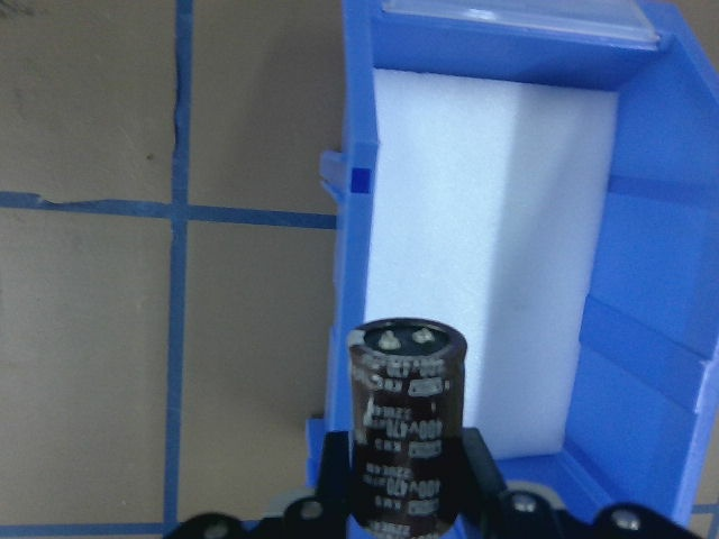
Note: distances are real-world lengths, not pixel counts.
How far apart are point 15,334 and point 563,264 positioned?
0.37m

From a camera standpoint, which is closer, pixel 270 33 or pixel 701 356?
pixel 701 356

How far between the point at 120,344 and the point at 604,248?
33.5 cm

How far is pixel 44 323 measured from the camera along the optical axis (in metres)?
0.33

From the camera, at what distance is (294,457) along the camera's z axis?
1.259ft

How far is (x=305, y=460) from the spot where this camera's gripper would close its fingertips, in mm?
247

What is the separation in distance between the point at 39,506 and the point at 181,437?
0.364 ft

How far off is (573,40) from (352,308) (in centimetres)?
19.7

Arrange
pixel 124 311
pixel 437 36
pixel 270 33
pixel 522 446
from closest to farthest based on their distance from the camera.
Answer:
pixel 437 36, pixel 270 33, pixel 124 311, pixel 522 446

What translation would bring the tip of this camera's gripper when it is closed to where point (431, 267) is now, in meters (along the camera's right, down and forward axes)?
(0.034, -0.059, 0.192)

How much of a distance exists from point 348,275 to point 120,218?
0.17 m

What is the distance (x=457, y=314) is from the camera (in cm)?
36.2

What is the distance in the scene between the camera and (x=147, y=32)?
0.997 feet

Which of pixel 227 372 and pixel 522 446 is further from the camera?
pixel 522 446

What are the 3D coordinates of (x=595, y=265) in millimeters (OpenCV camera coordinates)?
(163, -1, 368)

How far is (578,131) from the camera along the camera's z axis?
34.7 centimetres

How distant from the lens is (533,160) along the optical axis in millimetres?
347

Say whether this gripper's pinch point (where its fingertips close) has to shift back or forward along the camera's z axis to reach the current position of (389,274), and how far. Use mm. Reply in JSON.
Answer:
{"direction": "forward", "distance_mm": 189}

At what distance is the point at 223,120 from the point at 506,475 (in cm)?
31.8

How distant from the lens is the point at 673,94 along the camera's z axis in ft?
0.99

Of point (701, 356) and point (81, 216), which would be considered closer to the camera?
point (701, 356)

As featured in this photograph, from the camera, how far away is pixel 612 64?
31.5cm

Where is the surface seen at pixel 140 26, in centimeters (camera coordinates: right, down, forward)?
(-13.2, -14.1, 30.3)

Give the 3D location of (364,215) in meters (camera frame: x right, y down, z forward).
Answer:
(-0.001, -0.023, 0.233)

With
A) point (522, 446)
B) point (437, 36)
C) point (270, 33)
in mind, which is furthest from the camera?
point (522, 446)

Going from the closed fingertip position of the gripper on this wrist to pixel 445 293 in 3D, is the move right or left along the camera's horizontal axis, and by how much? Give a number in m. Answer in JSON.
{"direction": "right", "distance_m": 0.044}

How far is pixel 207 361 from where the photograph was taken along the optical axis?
35.6 cm
